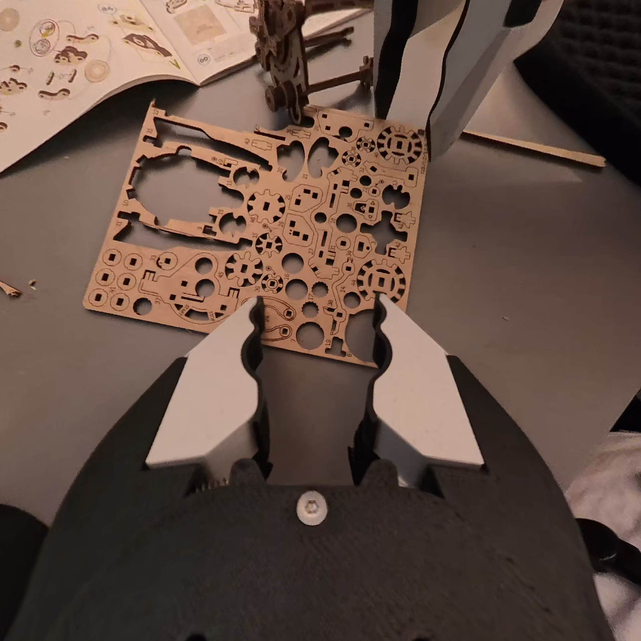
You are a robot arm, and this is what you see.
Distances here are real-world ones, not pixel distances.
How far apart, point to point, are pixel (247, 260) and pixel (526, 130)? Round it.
The 3D distance between pixel (247, 260) and pixel (526, 130) comes to 22 centimetres.

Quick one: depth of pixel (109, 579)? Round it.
From the viewpoint of this photo, pixel (109, 579) is 4 centimetres away.

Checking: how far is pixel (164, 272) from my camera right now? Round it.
Measured from the camera, pixel (164, 272) is 16 centimetres away.

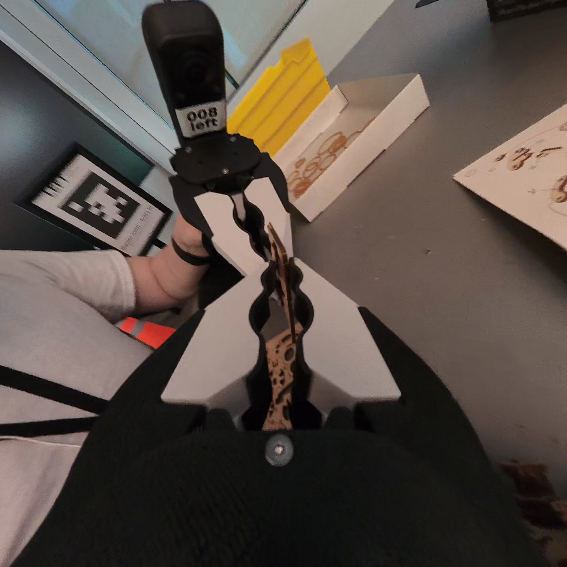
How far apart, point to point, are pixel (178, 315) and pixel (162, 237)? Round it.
The 3D distance between pixel (178, 315) and pixel (162, 237) comes to 89 centimetres.

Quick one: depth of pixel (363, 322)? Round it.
From the viewpoint of this photo, pixel (363, 322) is 9 centimetres away.

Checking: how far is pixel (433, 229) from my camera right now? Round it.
Measured from the camera, pixel (433, 229) is 17 centimetres away.

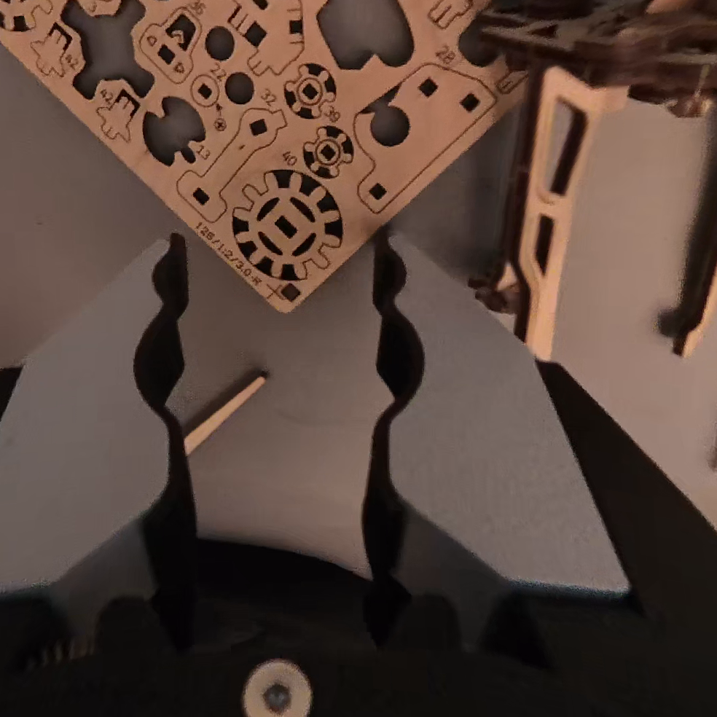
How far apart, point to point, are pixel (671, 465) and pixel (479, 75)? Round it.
The 3D distance between pixel (671, 465) and pixel (479, 75) comes to 12 centimetres.

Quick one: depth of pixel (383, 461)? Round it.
From the viewpoint of this photo, pixel (383, 461) is 8 centimetres away.

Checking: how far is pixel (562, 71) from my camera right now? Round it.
Measured from the camera, pixel (562, 71) is 9 centimetres away.

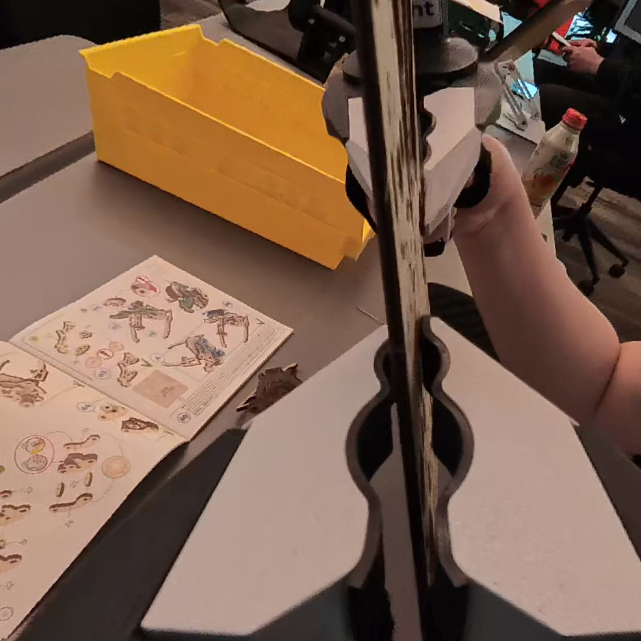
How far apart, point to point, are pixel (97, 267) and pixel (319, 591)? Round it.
The 3D distance between pixel (97, 267) and pixel (319, 591) comes to 48 centimetres.

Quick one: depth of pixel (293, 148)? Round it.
From the viewpoint of this photo, pixel (293, 148) is 75 centimetres away.

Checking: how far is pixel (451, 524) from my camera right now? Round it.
Measured from the camera, pixel (451, 524) is 7 centimetres away.

